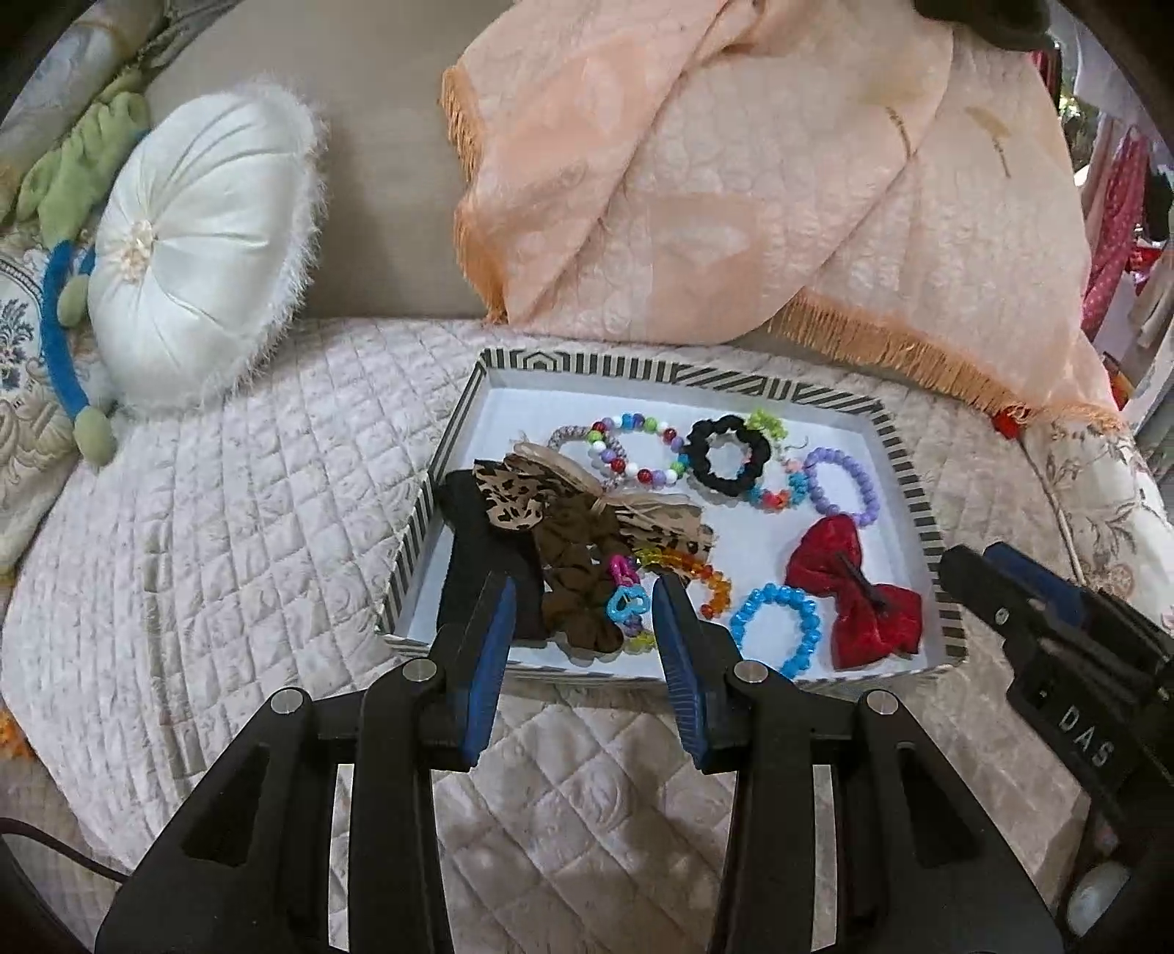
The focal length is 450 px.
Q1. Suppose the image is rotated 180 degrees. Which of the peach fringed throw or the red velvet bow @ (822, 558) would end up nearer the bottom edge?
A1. The peach fringed throw.

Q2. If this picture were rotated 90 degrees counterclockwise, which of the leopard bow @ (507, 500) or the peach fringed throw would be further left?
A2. The peach fringed throw.

